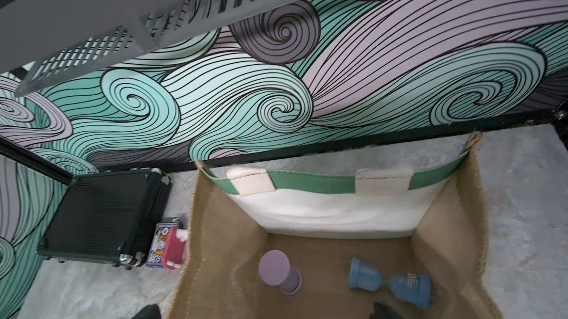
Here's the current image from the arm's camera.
Would a hand coming straight in from the left edge of the frame pass the blue hourglass at (x=392, y=283)'s horizontal position before reaching the purple hourglass at (x=279, y=272)'s?

no

From the camera's view, if a tape measure were pulled out from the blue hourglass at (x=392, y=283) to reach the gripper, which way would it extend, right or left?

left

